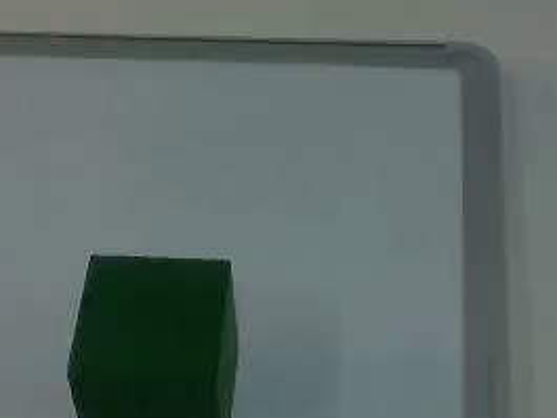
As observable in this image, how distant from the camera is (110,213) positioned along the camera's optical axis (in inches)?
20.24

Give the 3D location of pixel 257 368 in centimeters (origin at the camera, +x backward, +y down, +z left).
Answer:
(-45.6, 5.7, 0.8)

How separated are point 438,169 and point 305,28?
111mm

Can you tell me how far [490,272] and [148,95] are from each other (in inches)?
6.86

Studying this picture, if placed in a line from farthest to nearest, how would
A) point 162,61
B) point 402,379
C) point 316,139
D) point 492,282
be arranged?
1. point 162,61
2. point 316,139
3. point 492,282
4. point 402,379

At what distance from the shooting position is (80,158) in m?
0.54

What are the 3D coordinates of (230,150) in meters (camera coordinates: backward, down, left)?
(-0.536, -0.025, 0.020)

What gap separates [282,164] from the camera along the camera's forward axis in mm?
529

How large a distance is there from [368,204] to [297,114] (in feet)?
0.20

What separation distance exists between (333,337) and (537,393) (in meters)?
0.07

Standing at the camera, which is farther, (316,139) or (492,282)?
(316,139)

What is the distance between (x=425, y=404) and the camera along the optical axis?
1.451ft

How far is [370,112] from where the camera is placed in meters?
0.55

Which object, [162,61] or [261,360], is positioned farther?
[162,61]

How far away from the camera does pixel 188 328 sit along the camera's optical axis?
40.4cm

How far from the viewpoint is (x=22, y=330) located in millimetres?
473

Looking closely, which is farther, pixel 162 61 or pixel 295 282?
pixel 162 61

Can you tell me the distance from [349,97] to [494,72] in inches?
2.57

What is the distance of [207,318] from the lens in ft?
1.33

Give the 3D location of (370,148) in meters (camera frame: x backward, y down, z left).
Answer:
(-0.534, -0.025, -0.038)

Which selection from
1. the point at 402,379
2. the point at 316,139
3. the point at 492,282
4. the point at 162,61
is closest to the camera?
the point at 402,379

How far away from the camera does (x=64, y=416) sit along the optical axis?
1.459 ft

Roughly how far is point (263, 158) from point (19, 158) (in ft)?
0.33
